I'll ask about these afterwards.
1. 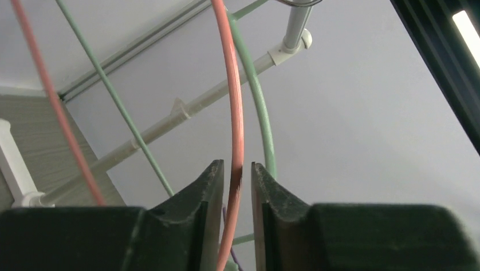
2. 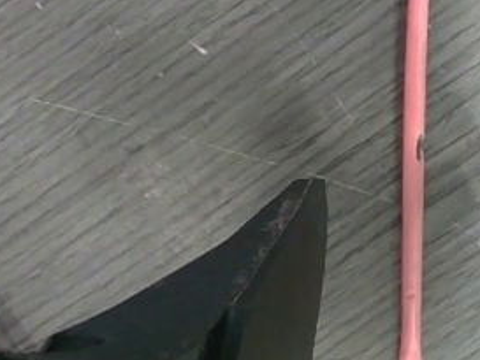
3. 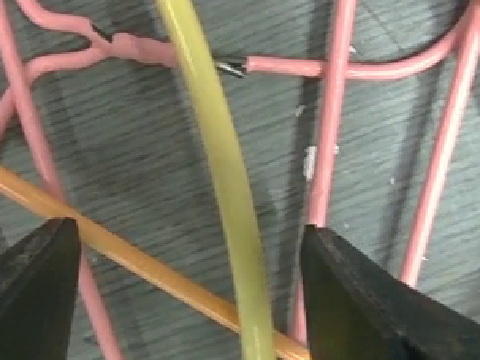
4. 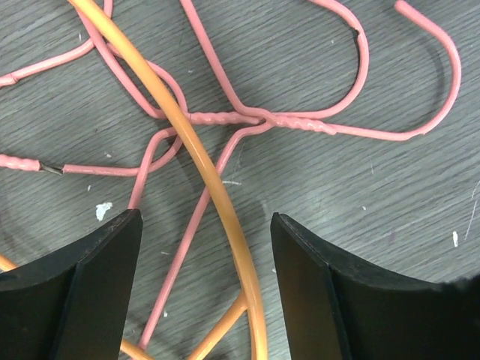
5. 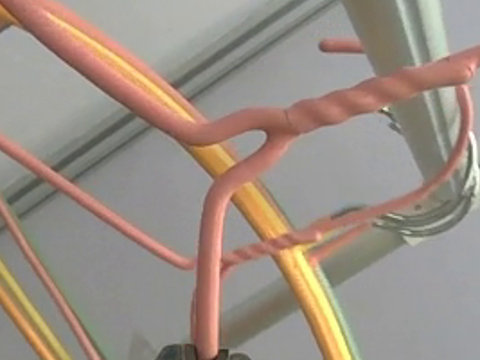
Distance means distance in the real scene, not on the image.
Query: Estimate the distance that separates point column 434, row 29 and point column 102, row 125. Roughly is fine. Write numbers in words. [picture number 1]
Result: Two hundred fifty-six centimetres.
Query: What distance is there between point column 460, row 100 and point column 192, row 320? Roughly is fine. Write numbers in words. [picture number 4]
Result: Eighteen centimetres.
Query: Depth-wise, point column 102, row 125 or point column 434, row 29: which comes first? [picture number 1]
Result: Point column 102, row 125.
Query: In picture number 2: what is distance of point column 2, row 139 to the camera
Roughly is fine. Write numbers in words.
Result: Seventeen centimetres.
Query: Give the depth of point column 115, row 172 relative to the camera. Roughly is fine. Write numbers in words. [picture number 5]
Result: Eighty-two centimetres.
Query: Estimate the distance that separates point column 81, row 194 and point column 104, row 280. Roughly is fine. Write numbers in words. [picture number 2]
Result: Two centimetres.
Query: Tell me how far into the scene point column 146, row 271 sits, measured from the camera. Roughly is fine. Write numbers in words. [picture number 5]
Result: Seventy-nine centimetres.
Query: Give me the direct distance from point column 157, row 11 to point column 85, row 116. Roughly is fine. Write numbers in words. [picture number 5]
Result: Fourteen centimetres.
